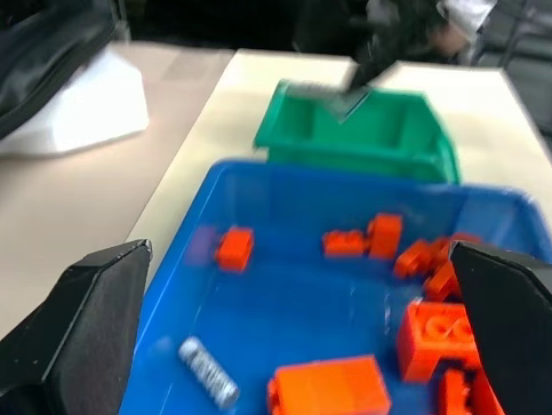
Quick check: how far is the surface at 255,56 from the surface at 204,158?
11.6 inches
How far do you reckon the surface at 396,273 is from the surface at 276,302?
3.5 inches
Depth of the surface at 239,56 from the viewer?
27.2 inches
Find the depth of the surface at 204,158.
18.2 inches
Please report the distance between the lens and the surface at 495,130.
20.8 inches
